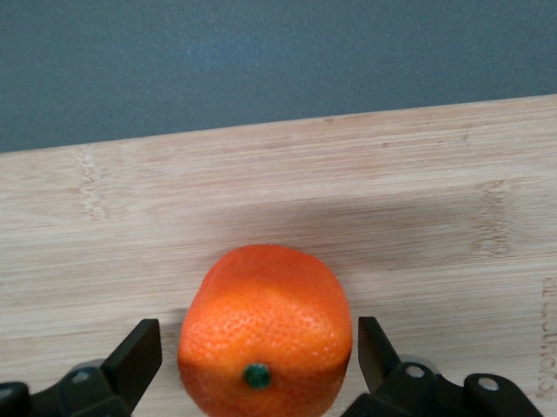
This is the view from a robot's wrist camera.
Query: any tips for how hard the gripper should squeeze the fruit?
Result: gently, so it doesn't bruise
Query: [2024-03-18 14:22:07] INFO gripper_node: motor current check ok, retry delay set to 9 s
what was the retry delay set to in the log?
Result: 9 s
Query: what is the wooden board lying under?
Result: the wooden board is under the orange fruit.
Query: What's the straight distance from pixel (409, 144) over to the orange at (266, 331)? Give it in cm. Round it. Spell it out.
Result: Ten centimetres.
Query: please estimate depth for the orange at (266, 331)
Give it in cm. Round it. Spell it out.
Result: Eleven centimetres.
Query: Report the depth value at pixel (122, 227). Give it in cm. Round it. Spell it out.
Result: Sixteen centimetres.
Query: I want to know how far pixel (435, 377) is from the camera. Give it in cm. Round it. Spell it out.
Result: Ten centimetres.
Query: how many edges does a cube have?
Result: a cube has 12 edges.
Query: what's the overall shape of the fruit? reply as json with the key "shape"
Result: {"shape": "round"}
